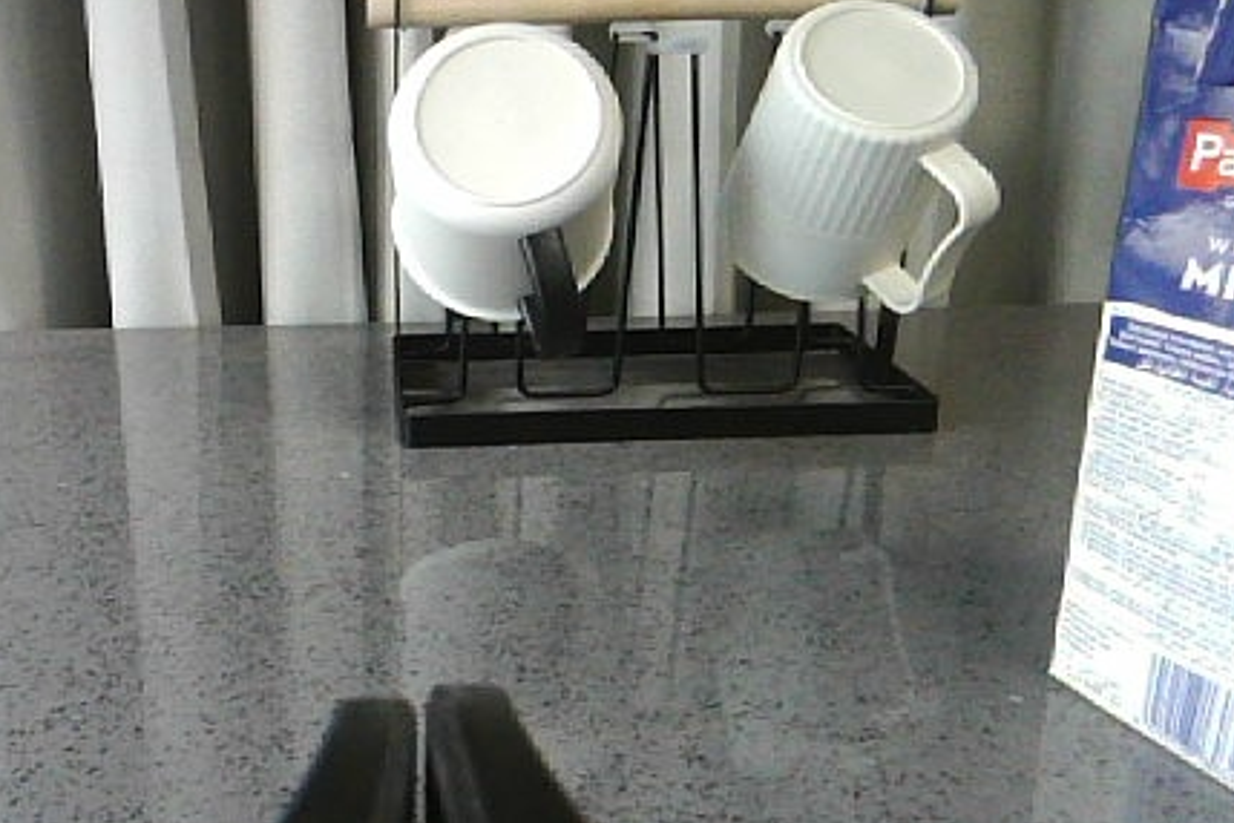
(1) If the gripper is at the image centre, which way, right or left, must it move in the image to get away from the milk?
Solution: left
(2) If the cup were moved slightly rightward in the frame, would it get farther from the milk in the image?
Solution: no
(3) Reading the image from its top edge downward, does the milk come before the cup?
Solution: no
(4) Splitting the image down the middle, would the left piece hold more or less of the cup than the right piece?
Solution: less
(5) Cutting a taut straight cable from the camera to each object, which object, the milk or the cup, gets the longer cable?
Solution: the cup
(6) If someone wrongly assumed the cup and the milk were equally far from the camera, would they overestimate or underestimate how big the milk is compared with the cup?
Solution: overestimate
